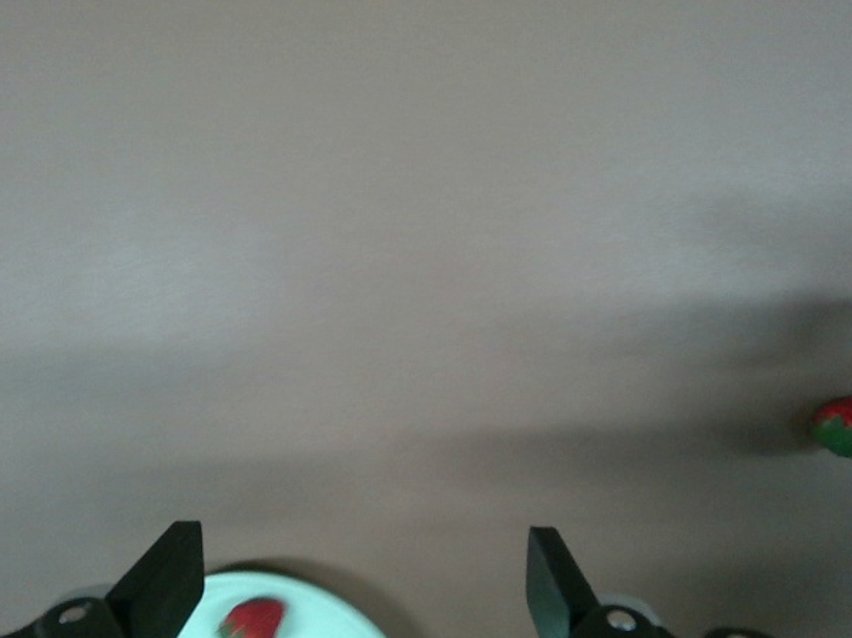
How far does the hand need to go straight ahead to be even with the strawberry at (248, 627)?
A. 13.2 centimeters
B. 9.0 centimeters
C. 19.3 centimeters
A.
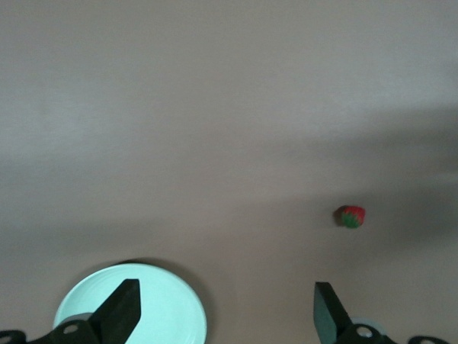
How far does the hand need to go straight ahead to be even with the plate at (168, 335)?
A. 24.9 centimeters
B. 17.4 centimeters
A.
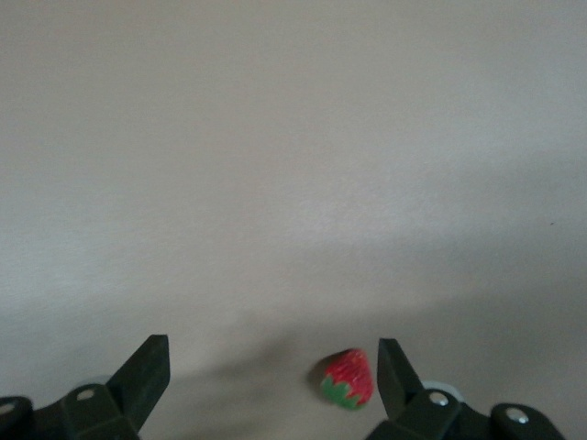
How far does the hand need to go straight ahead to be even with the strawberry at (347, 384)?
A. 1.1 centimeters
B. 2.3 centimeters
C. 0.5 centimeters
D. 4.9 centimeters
D.
